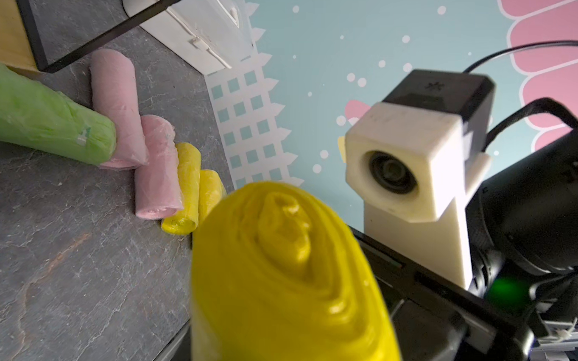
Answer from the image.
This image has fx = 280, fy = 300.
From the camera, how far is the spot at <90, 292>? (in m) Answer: 0.270 meters
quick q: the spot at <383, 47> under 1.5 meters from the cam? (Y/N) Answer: Y
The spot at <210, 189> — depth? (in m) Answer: 0.460 meters
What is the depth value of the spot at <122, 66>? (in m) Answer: 0.335 meters
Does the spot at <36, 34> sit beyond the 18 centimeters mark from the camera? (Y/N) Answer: Y
